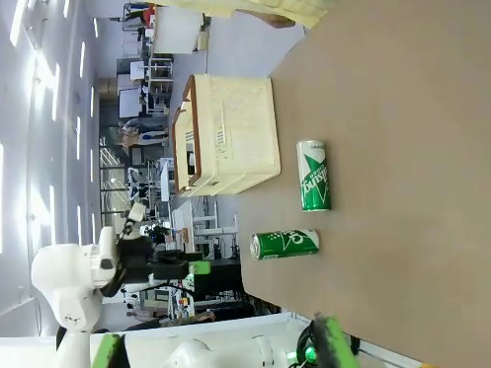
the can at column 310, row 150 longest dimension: 13 cm
